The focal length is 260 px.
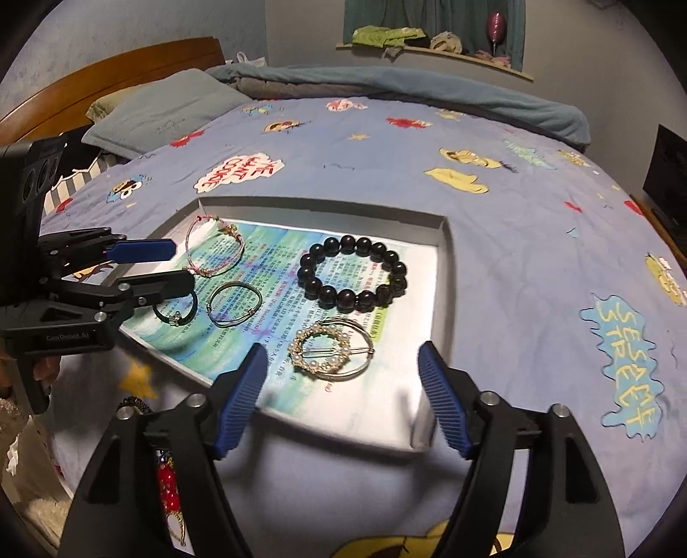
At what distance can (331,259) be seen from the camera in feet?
0.764

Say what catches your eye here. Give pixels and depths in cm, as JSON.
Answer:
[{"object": "bed", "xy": [537, 241], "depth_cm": 24.3}]

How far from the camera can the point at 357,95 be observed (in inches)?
35.71

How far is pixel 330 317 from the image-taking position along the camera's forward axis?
188mm

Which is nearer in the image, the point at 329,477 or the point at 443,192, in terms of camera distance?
the point at 329,477

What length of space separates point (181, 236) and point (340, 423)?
27.7 cm

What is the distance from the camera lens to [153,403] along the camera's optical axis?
0.145m

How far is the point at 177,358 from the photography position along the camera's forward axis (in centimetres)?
16.5

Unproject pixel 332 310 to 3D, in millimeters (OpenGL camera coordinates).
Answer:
(-5, -21, -194)

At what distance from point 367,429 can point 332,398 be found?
0.028m

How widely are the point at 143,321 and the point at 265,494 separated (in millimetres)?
180

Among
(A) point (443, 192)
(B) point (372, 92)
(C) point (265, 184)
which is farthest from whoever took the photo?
(B) point (372, 92)

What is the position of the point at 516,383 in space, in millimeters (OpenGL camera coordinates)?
(117, -67, -137)

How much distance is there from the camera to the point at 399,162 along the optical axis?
398mm

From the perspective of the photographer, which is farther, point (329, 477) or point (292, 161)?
point (292, 161)

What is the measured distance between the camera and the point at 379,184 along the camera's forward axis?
33.8 cm

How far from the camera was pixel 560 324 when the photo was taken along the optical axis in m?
0.163

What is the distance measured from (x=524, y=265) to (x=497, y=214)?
0.315 feet
